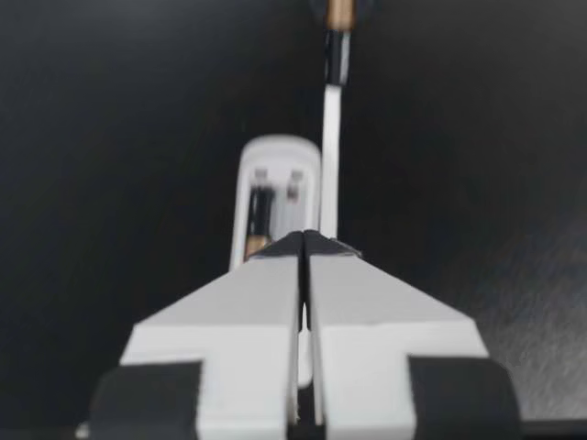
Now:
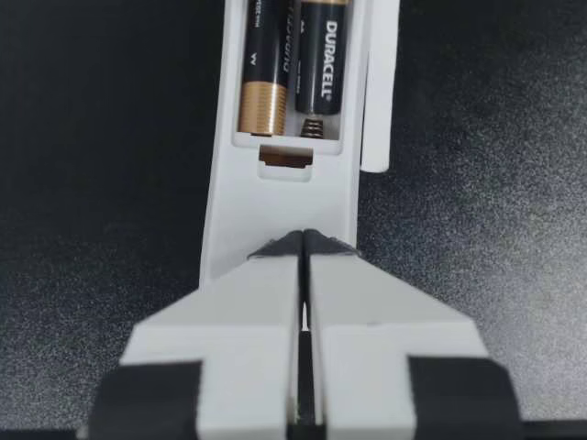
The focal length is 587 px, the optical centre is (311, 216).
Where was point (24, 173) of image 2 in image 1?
[117, 300]
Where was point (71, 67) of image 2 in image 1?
[148, 241]
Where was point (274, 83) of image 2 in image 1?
[263, 239]
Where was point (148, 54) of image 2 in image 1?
[192, 233]
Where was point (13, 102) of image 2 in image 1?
[114, 261]
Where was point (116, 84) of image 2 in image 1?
[174, 249]
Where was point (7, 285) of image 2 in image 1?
[101, 366]
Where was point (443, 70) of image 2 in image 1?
[359, 235]
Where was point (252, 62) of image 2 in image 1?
[251, 229]
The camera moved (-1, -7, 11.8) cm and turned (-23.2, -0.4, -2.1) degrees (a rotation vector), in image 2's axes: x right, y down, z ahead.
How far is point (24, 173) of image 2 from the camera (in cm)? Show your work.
In image 1: (117, 300)
Lens distortion: small
Corrected for the turn = (117, 300) rotated by (23.2, 0.4, 2.1) degrees = (118, 51)
Parallax in y = 51 - 173 = -122 px
Pixels from centre = 51 - 216 = -165 px
Depth = (focal length · move down - pixels from centre · move ahead) / parallax = (587 · (-7) - (-165) · 11.8) / (-122) = (-4109 - (-1947)) / (-122) = -2162 / (-122) = 17.7 cm
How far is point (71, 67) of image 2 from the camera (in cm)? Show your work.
In image 1: (148, 241)
Lens distortion: small
Corrected for the turn = (148, 241) rotated by (23.2, 0.4, 2.1) degrees = (145, -13)
Parallax in y = -13 - 67 = -80 px
Pixels from centre = -13 - 216 = -229 px
Depth = (focal length · move down - pixels from centre · move ahead) / parallax = (587 · (-7) - (-229) · 11.8) / (-80) = (-4109 - (-2702.2)) / (-80) = -1406.8 / (-80) = 17.6 cm
